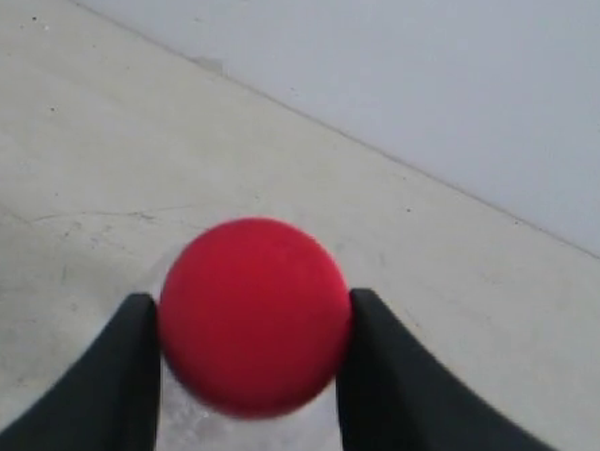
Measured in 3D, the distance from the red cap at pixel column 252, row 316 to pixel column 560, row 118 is 31 cm.
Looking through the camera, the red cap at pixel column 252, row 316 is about 11 cm away.
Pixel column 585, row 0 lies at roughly 31 cm from the camera.
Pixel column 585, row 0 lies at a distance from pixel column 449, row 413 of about 28 cm.
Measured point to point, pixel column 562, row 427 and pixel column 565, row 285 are 9 cm apart.
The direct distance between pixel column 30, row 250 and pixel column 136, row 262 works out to 5 cm.
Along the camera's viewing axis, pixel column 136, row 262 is 35 cm out.
